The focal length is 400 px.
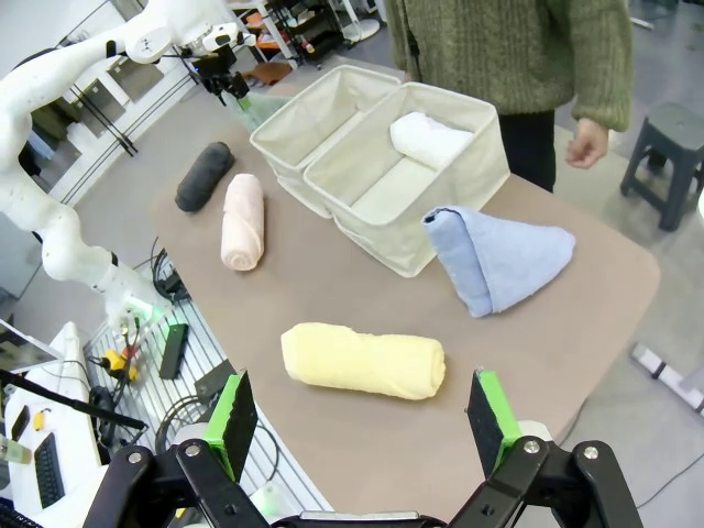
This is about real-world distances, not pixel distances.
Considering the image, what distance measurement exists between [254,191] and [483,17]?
0.585 meters

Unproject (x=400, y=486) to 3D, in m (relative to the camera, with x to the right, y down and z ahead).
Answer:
(0.065, 0.288, 0.480)

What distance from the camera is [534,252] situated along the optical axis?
499 millimetres

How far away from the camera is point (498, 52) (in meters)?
0.629

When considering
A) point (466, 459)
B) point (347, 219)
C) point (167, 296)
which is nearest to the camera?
point (466, 459)

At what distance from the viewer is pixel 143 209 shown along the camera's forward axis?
9.546ft

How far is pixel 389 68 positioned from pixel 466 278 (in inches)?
100.02

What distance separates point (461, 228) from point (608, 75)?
38.5 cm

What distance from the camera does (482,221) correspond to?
0.461 metres

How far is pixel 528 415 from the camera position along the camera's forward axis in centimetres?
46.5

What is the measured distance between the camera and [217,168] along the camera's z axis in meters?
0.975

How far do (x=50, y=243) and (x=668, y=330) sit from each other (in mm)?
1974

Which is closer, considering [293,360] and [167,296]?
[293,360]

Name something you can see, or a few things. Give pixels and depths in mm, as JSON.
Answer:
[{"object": "yellow roll", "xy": [362, 360], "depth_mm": 518}, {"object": "blue cone towel", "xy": [501, 259], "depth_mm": 482}, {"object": "pink roll", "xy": [242, 219], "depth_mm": 768}, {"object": "white roll", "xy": [430, 139], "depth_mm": 674}]

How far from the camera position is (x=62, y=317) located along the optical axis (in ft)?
9.069

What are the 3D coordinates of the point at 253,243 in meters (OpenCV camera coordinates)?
(-0.192, -0.056, 0.753)

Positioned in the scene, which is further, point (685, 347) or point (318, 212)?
point (685, 347)

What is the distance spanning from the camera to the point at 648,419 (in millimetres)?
1062
